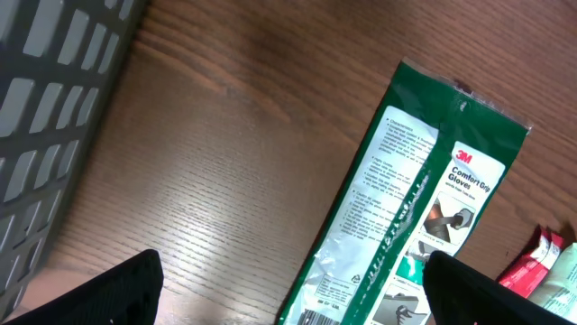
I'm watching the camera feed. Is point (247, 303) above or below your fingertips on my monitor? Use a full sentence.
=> Point (247, 303) appears below the fingertips in the camera image.
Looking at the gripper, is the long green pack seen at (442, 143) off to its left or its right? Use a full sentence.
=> The lateral correction needed for the long green pack seen at (442, 143) is to the right.
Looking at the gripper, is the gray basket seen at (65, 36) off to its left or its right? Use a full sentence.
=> The lateral correction needed for the gray basket seen at (65, 36) is to the left.
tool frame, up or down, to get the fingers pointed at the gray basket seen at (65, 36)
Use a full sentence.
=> For pointing at the gray basket seen at (65, 36), the required vertical shift in the gripper's own frame is up.
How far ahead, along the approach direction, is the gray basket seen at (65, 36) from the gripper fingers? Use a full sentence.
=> The gripper's remaining advance to be level with the gray basket seen at (65, 36) is 7.6 cm.
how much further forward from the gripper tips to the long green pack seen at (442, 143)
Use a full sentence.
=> Projected onto the approach axis, the distance from the fingertips to the long green pack seen at (442, 143) comes to 16.4 cm.
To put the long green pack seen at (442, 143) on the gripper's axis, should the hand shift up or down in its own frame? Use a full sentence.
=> In the end effector's frame, the vertical direction toward the long green pack seen at (442, 143) is down.
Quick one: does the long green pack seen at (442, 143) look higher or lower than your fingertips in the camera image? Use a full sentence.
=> In the camera image, the long green pack seen at (442, 143) appears higher than the fingertips.
